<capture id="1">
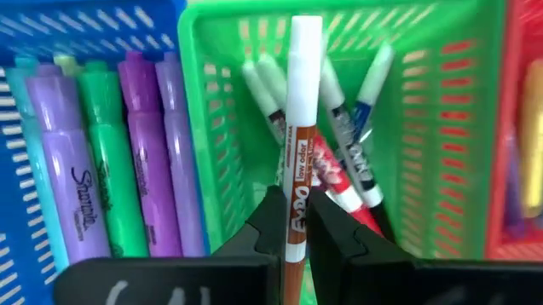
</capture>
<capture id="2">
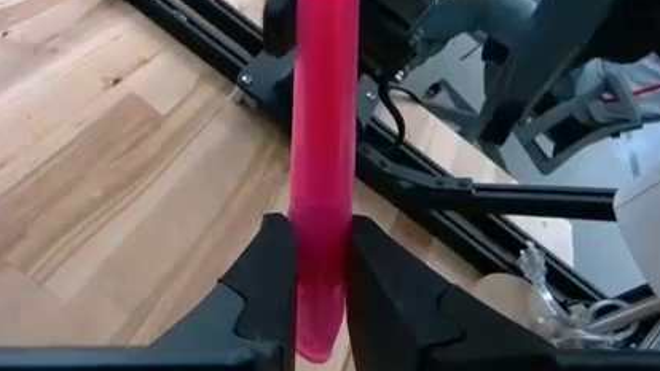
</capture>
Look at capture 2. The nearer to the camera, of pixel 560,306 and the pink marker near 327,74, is the pink marker near 327,74.
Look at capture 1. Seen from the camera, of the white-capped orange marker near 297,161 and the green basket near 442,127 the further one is the green basket.
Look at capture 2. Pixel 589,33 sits 9.5 cm from the camera.
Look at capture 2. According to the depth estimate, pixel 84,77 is 39.0 cm from the camera.
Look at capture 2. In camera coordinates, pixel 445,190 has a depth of 49.2 cm.
